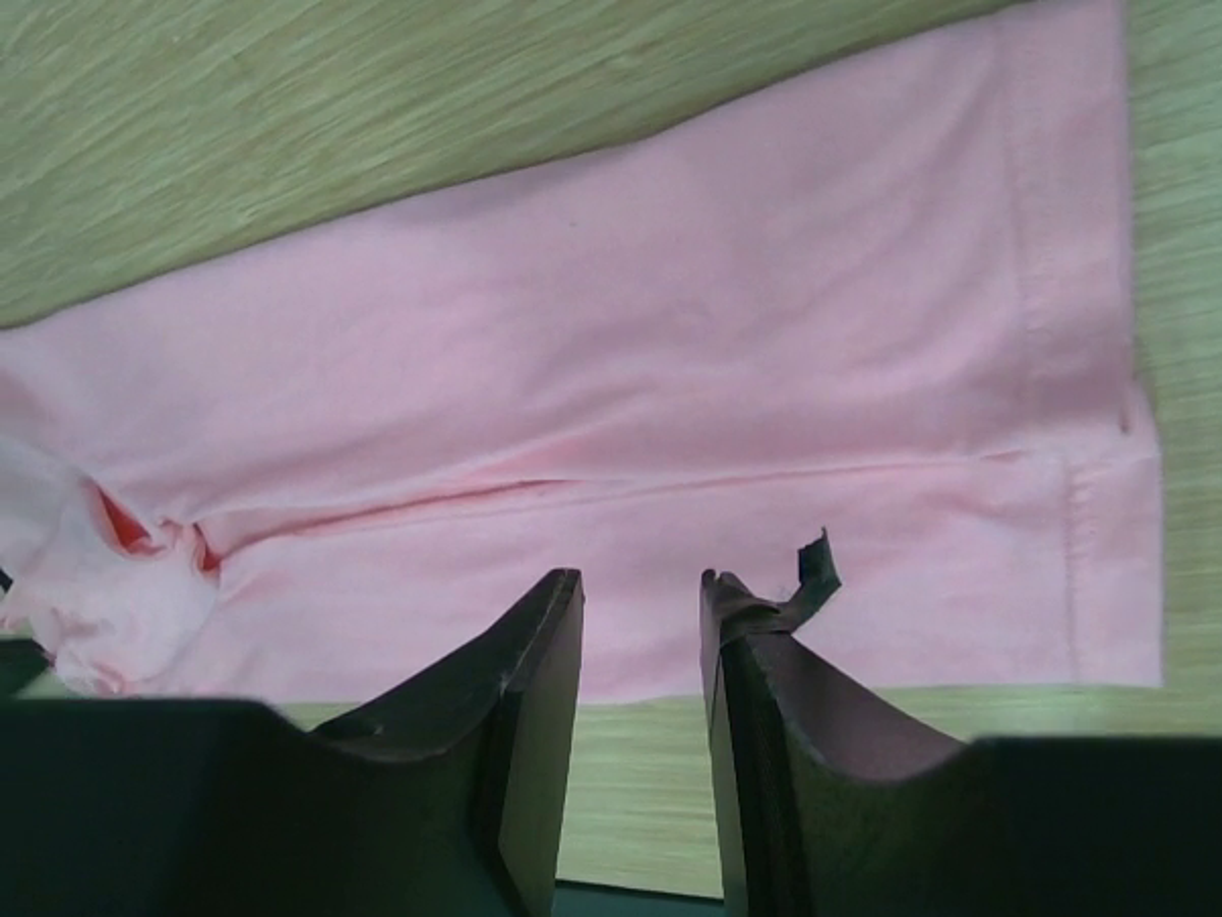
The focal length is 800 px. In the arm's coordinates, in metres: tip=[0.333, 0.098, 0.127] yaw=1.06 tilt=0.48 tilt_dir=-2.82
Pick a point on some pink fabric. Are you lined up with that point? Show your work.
Pink fabric: pixel (834, 303)
Where the gripper would land: (780, 361)
Error right in the picture ≈ 0.013 m
Error up in the picture ≈ 0.019 m
Picture right, in the arm's axes = (cos(yaw), sin(yaw)) = (cos(1.06), sin(1.06)) = (0.489, 0.872)
Picture up, in the arm's axes = (-sin(yaw), cos(yaw)) = (-0.872, 0.489)
Move = error right × picture right + error up × picture up = 0.013 × (0.489, 0.872) + 0.019 × (-0.872, 0.489) = (-0.010, 0.021) m
Goal = tip + move = (0.333, 0.098) + (-0.010, 0.021) = (0.323, 0.119) m
Length of the move = √((-0.010)² + 0.021²) = 0.023 m
Lined up (within 0.02 m)? 0.023 ≥ 0.02, so no
